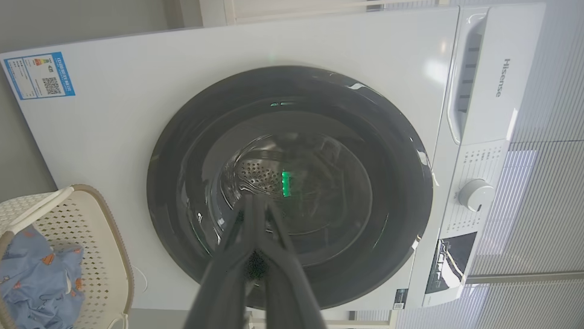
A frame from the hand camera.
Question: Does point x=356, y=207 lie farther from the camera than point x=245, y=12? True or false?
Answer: false

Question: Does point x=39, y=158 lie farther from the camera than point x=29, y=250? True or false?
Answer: true

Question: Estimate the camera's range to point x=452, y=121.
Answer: roughly 0.459 m

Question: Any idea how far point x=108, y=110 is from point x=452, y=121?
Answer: roughly 0.525 m

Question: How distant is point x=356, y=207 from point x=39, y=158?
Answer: roughly 0.586 m

